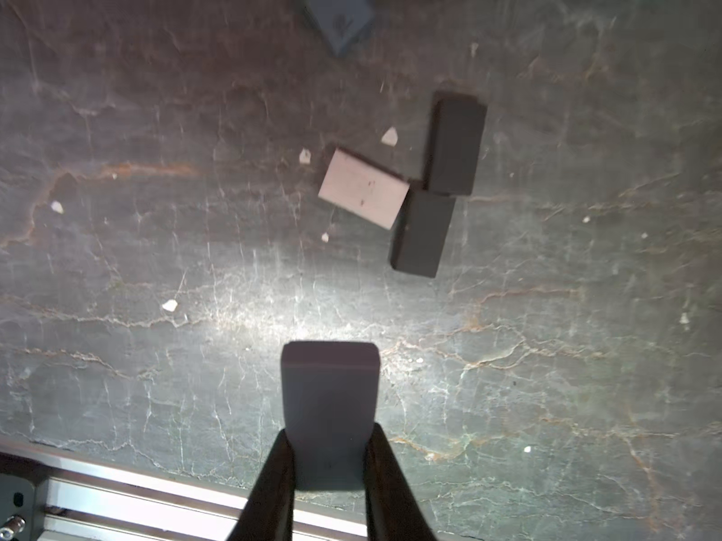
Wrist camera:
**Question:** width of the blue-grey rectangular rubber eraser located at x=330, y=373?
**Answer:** That'd be about 2.4 centimeters.

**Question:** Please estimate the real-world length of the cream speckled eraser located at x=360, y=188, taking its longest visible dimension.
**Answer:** Roughly 4.4 centimeters at its longest.

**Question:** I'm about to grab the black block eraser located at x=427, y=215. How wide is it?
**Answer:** Close to 2.7 centimeters.

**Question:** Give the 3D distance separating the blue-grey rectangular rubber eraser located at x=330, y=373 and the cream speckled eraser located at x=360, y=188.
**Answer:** They're about 11.0 centimeters apart.

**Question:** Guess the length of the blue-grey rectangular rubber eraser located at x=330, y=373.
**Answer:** I'd put the blue-grey rectangular rubber eraser located at x=330, y=373 at 4.0 centimeters.

